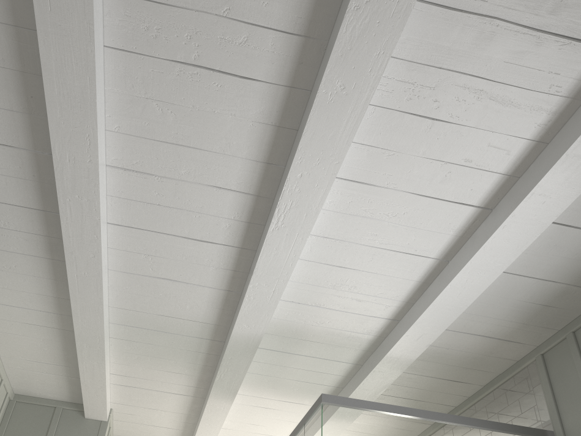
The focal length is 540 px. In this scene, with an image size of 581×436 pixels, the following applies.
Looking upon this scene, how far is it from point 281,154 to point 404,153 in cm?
45

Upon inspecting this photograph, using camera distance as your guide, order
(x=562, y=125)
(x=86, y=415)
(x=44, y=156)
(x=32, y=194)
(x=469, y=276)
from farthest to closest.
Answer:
(x=86, y=415) → (x=469, y=276) → (x=32, y=194) → (x=44, y=156) → (x=562, y=125)

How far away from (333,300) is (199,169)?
107 centimetres

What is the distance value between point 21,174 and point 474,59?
1.75 meters

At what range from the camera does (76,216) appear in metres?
2.19

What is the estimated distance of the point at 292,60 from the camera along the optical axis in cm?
172

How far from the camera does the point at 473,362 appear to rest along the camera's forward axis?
10.5ft

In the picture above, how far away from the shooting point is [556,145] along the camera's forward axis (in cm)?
190

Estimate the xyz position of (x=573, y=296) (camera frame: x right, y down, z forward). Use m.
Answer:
(1.33, 0.37, 2.64)

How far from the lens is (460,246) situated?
239 cm

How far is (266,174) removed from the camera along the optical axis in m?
2.10

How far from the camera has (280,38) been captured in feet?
5.46

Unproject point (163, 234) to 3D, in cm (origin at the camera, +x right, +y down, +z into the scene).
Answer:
(-57, 7, 241)

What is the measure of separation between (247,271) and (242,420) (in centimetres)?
200

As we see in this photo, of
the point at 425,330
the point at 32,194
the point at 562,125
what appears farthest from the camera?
the point at 425,330

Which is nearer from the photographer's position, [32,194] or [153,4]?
[153,4]

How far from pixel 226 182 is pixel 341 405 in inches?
49.5

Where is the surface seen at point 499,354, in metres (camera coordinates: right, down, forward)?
(1.18, 0.77, 3.11)

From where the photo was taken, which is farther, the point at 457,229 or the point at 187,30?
the point at 457,229

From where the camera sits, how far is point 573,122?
72.3 inches

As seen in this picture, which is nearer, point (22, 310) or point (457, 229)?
point (457, 229)

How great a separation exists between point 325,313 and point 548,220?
3.95ft

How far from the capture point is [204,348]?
3.23 meters
